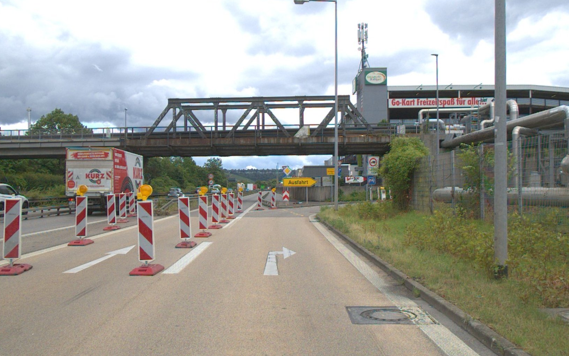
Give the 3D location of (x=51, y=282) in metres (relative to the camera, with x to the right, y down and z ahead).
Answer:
(-3.85, 1.64, 9.21)

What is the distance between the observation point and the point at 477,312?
6471mm

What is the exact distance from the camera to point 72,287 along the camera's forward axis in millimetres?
8651

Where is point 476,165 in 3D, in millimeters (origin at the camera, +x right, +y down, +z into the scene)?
(6601, -421, 19366)

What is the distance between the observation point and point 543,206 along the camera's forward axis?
1757cm

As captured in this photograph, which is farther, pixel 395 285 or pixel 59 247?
pixel 59 247

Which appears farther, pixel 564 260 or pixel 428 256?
pixel 428 256

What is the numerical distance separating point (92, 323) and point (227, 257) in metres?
6.36

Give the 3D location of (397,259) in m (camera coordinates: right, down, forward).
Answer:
(2.21, 1.52, 10.96)

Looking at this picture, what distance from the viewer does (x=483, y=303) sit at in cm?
670

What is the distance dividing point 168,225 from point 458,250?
14609mm

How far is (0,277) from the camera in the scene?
9601mm

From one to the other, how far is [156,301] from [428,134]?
2272 inches

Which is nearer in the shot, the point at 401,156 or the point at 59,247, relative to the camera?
the point at 59,247

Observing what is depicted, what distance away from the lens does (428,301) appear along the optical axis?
25.5ft

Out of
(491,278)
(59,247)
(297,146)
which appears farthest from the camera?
(297,146)

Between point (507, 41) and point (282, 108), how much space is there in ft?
207

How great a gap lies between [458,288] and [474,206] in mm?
12505

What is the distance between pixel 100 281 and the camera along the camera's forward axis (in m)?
9.29

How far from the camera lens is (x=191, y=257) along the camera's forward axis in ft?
41.0

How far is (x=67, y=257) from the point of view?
1230cm

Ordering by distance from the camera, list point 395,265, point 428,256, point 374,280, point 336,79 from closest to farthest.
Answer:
point 374,280 < point 395,265 < point 428,256 < point 336,79

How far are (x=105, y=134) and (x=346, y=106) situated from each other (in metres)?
29.6
